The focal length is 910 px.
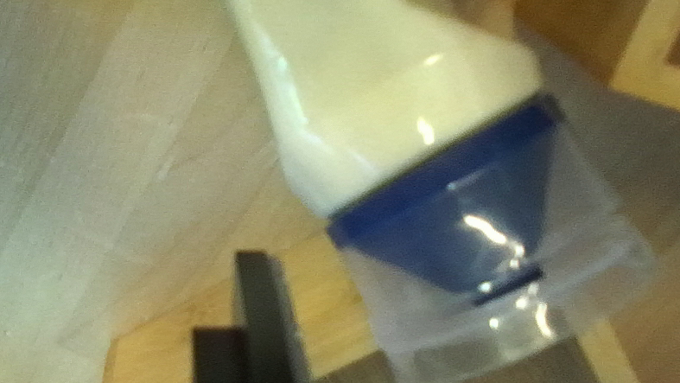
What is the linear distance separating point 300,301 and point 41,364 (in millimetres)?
91

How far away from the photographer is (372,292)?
177 millimetres

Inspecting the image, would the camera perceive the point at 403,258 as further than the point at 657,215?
No

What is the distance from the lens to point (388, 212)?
0.169 m

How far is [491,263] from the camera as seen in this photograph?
16.6 cm

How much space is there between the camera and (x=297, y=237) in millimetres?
266

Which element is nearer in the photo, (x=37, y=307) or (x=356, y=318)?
(x=356, y=318)

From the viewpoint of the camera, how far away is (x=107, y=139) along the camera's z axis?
0.245 meters

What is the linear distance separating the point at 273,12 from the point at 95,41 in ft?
0.284

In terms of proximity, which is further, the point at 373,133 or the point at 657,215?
the point at 657,215

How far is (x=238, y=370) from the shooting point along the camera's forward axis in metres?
0.123

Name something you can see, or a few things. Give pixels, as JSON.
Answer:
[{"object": "blue-and-clear cap", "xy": [464, 212]}]

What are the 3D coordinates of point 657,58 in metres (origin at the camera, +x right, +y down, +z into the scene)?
(0.058, -0.024, 0.188)

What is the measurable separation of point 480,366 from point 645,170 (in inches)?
5.10

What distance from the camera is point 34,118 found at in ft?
0.785

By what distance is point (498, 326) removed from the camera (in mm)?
165

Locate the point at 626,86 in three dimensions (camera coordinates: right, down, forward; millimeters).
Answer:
(54, -20, 191)

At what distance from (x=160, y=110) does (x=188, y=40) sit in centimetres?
2.0
